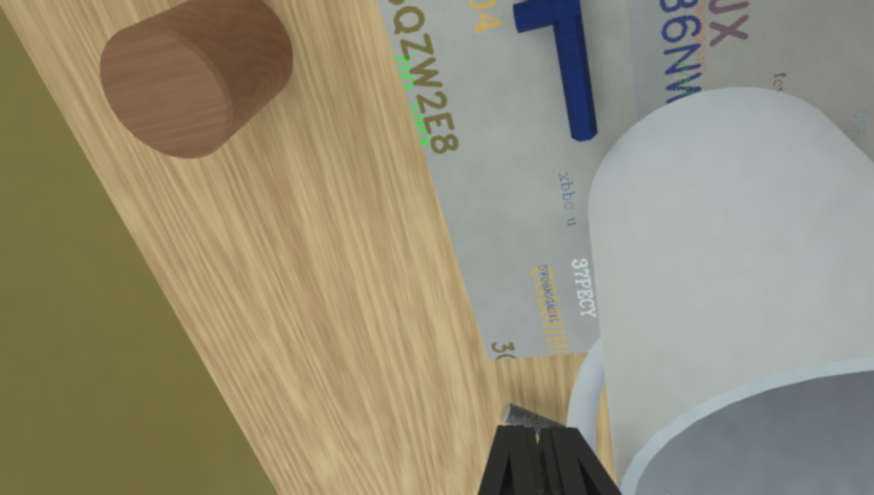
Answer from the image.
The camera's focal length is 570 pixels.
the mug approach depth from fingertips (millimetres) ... 13
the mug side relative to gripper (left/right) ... right
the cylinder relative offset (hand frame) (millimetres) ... left: 84, up: 52, forward: 76
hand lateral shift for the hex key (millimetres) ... right: 18
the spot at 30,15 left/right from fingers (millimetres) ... left: 166
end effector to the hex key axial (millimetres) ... 102
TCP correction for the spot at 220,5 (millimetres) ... left: 86, up: 66
